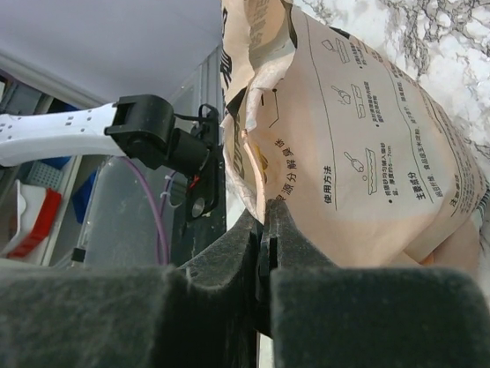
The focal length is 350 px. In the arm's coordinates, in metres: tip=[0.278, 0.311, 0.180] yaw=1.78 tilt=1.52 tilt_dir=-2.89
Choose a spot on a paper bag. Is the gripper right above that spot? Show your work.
Paper bag: at (332, 133)
Where the gripper would land: (266, 203)
Gap right in the image ≈ 0.023 m
Gap up in the image ≈ 0.039 m
Image right, in the arm's axes = (cos(yaw), sin(yaw)) = (cos(1.78), sin(1.78)) = (-0.208, 0.978)
Image up, in the arm's axes = (-sin(yaw), cos(yaw)) = (-0.978, -0.208)
Move = gap right × image right + gap up × image up = 0.023 × (-0.208, 0.978) + 0.039 × (-0.978, -0.208) = (-0.043, 0.014) m
New position = tip + move = (0.278, 0.311) + (-0.043, 0.014) = (0.235, 0.325) m
Length of the move = √((-0.043)² + 0.014²) = 0.045 m
Lined up (within 0.02 m)? 0.045 ≥ 0.02, so no
